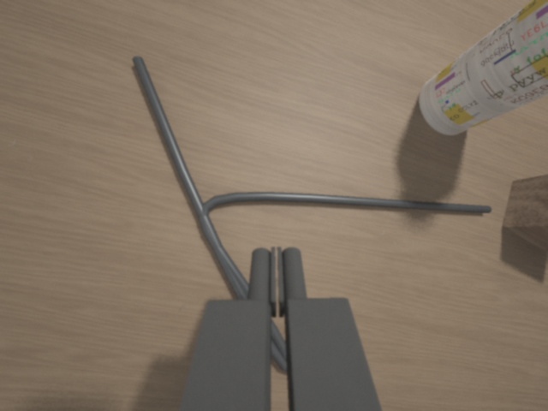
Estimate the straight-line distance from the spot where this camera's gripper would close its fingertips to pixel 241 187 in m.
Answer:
0.07

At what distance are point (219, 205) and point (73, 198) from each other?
8.5 cm

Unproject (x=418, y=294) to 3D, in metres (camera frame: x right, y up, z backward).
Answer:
(0.111, -0.068, -0.166)

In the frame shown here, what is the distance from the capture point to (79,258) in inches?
4.96

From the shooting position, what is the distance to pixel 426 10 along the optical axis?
0.670ft

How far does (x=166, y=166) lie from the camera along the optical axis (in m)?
0.14

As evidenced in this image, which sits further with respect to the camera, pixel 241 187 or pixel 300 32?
pixel 300 32

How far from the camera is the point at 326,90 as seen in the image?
0.17 metres

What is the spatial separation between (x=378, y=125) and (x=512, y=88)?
77 millimetres

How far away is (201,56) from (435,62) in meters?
0.21

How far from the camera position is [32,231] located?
12.3cm

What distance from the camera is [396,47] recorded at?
192 millimetres

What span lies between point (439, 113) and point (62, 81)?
27.0 centimetres

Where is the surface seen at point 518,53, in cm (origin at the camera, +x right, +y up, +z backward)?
(14.1, 8.8, -12.5)

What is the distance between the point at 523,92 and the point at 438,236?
0.349 ft

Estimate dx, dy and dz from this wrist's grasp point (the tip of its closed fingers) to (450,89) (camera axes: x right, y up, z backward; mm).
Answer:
(132, 109, -67)

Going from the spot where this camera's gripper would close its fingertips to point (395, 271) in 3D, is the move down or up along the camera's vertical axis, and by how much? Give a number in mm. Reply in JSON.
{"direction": "down", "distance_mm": 29}

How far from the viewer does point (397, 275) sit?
0.539 ft

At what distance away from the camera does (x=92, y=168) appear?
5.24 inches

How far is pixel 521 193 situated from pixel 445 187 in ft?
0.23

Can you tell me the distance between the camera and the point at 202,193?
0.14m

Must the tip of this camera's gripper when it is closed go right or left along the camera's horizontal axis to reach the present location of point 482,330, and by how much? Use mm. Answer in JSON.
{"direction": "right", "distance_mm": 166}

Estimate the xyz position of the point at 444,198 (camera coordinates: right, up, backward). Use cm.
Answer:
(14.3, 0.6, -18.2)

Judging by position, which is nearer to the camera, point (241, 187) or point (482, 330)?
point (241, 187)
